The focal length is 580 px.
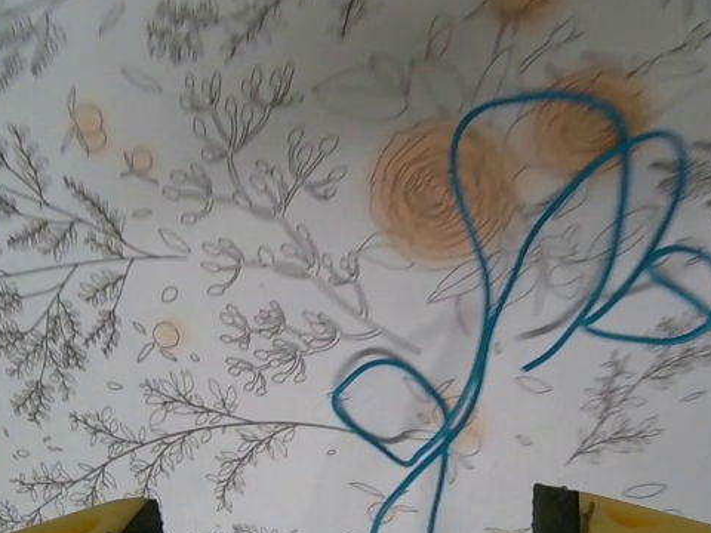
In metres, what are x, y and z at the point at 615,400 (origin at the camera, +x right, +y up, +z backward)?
(0.074, -0.038, -0.162)

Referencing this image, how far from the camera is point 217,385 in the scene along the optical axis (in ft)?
0.603

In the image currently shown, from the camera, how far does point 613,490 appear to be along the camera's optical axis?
6.57 inches

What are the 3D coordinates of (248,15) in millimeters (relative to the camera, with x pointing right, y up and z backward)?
(-29, 69, -162)

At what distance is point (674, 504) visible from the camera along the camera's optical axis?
0.164 metres

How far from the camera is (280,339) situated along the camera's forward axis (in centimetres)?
17.7

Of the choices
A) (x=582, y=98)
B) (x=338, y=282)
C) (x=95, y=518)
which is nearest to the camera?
(x=95, y=518)

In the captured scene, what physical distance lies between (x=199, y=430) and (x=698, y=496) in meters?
0.153

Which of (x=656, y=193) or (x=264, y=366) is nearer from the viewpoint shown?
(x=656, y=193)

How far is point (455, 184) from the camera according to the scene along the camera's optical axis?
0.160 m

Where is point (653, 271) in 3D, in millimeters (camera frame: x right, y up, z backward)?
(79, -1, -154)

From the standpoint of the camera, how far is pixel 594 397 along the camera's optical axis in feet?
0.535

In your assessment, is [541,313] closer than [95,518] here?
No

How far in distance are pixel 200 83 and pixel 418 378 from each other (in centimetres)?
10.6

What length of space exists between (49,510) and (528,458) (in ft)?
0.565

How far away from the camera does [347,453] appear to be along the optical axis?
0.590 feet

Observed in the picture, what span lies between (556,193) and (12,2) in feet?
0.547

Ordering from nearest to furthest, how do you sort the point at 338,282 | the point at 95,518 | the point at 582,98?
the point at 95,518 < the point at 582,98 < the point at 338,282

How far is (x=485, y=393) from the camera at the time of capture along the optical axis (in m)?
0.168

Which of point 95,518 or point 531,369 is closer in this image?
point 95,518

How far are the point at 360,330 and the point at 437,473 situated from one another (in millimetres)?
51

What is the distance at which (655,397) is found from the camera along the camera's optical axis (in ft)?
0.525

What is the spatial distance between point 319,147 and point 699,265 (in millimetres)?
106
